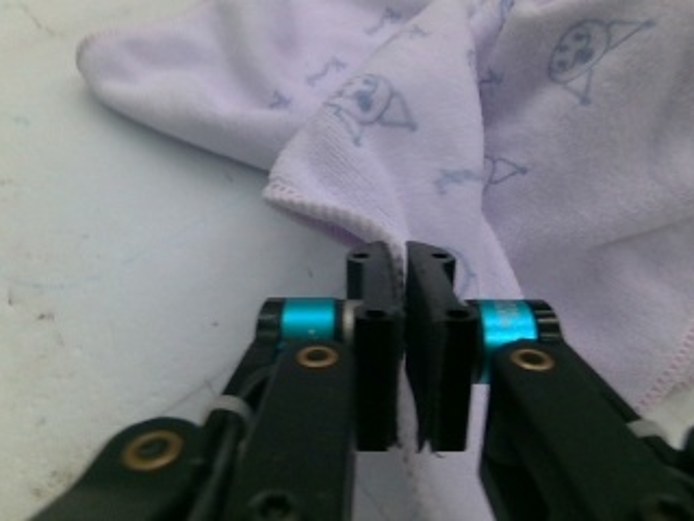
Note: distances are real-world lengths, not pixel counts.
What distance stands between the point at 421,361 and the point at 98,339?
119mm

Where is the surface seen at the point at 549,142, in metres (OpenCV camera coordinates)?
(0.074, -0.043, 0.171)

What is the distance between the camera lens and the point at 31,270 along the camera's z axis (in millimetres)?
167

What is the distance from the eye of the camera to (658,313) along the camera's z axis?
15.1cm

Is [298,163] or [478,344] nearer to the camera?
[478,344]

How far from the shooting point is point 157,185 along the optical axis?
7.53 inches

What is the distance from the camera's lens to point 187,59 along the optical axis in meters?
0.216

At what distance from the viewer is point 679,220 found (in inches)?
6.41

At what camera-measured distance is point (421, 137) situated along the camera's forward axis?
0.501 feet

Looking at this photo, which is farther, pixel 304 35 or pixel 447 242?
pixel 304 35

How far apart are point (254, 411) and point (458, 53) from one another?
0.146 meters

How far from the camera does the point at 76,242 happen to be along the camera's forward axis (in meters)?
0.174

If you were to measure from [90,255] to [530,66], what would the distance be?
0.584 ft

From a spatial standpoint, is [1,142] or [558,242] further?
[1,142]

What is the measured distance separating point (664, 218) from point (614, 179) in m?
0.021

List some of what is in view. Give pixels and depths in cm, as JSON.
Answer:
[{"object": "towel", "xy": [562, 163], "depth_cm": 17.0}, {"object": "mat", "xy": [55, 270], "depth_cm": 16.8}]

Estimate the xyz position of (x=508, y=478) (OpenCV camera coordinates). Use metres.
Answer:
(0.024, 0.032, 0.069)

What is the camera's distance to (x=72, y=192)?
0.186 m
